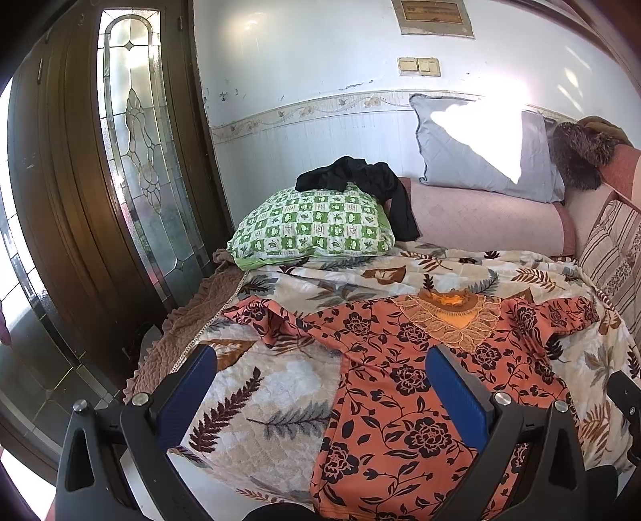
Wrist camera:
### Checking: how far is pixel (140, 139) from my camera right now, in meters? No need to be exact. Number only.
0.69

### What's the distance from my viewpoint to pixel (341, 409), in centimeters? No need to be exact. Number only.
36

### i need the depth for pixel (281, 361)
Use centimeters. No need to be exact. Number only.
46

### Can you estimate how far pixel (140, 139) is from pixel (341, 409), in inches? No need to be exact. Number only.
45

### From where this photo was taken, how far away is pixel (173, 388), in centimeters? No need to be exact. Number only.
7

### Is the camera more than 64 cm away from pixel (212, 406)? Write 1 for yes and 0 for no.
0

